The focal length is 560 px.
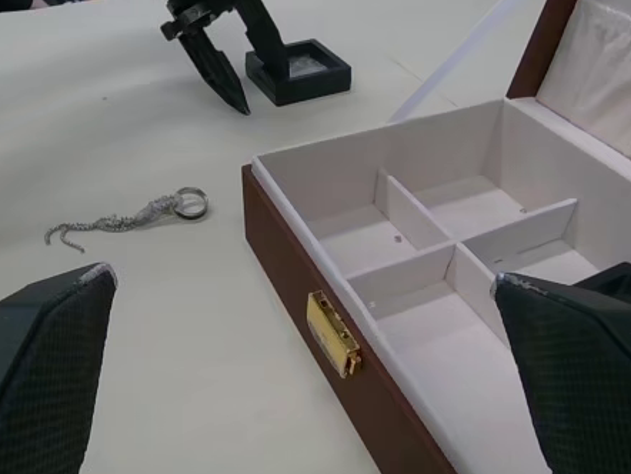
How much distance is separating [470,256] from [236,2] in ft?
0.835

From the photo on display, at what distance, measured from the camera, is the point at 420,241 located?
1.009ft

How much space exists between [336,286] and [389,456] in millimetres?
66

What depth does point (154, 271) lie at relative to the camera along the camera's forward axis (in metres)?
0.303

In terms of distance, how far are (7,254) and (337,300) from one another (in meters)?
0.206

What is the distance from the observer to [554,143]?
313 mm

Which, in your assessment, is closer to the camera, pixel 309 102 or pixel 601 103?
pixel 601 103

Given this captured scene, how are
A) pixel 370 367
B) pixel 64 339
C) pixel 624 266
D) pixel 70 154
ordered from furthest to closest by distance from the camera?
pixel 70 154
pixel 624 266
pixel 370 367
pixel 64 339

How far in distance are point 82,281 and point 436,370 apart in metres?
0.193

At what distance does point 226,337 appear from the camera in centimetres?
27.1

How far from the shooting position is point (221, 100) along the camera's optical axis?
453mm

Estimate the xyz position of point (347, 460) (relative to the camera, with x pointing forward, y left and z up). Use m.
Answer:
(0.228, -0.013, -0.091)

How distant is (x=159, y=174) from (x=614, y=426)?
33.8 cm

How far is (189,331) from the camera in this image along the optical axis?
10.73 inches

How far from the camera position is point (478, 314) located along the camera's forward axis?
274 millimetres

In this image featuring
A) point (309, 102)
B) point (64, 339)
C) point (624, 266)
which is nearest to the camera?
point (64, 339)

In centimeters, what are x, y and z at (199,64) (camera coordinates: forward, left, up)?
(42.2, 9.0, 13.2)

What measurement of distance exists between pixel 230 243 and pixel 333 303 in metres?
0.118

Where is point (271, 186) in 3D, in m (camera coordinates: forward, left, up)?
(0.266, 0.021, 0.024)

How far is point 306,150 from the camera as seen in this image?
29.6cm

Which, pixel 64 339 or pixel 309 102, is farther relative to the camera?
pixel 309 102

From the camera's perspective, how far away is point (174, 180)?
36.8 centimetres

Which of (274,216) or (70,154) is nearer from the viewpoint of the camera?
(274,216)
